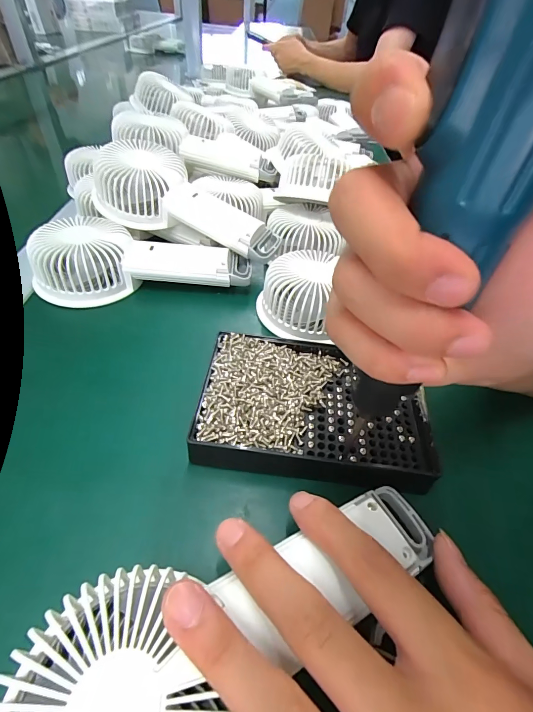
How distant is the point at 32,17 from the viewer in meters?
1.116

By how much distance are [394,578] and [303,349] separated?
0.149 metres

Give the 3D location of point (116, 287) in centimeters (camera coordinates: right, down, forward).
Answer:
(-12.5, -5.7, 28.9)

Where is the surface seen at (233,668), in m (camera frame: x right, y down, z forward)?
(-0.010, 0.094, 0.104)

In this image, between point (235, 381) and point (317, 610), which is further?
point (235, 381)

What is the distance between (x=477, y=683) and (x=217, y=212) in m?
0.323

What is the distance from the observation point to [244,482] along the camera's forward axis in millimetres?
196

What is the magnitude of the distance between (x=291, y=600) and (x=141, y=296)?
0.252 m

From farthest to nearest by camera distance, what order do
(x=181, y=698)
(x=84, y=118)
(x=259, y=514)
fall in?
(x=84, y=118) → (x=259, y=514) → (x=181, y=698)

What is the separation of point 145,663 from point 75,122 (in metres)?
1.894

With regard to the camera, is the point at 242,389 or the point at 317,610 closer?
the point at 317,610

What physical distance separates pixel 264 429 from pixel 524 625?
14.8 cm

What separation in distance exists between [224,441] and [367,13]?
1.404m

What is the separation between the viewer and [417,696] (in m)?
0.100

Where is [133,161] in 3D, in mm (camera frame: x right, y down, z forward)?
(-115, -168, 301)

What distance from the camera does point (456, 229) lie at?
0.098 meters

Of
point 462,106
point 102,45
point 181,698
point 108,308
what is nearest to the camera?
point 462,106

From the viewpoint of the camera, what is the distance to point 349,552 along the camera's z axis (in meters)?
0.134

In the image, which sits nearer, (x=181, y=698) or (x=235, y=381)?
(x=181, y=698)

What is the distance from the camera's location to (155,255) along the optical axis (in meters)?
0.291

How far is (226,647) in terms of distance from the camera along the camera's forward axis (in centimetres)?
10.7

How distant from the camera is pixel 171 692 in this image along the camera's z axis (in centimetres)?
10.7

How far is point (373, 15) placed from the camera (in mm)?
1040
